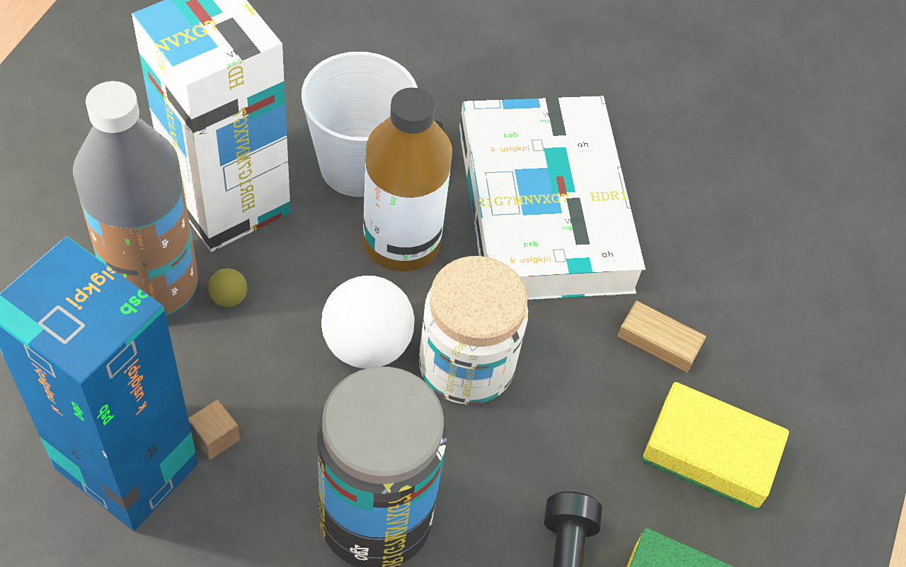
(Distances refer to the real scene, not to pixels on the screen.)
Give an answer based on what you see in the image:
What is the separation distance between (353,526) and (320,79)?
365 millimetres

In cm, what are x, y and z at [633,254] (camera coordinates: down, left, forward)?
(-2.2, -13.8, 93.8)

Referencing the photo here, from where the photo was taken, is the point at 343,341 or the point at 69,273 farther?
the point at 343,341

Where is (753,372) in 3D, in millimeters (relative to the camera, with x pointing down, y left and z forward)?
(67, -227, 930)

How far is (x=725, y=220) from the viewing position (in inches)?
39.61

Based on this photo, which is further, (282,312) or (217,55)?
(282,312)

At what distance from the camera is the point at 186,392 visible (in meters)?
0.883

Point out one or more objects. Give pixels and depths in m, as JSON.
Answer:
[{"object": "sponge", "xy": [715, 446], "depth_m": 0.860}, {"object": "box", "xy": [98, 380], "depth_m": 0.664}]

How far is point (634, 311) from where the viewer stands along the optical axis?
0.931 meters

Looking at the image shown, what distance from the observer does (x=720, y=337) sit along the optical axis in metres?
0.945

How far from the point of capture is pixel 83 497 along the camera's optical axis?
0.834 m

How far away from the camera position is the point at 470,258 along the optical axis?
0.847 metres

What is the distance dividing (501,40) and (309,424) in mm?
410

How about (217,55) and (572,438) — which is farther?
(572,438)

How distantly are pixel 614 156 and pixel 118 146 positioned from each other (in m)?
0.406

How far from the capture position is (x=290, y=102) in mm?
1037

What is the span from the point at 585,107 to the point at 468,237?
150 millimetres

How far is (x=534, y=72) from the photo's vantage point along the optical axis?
1077 mm
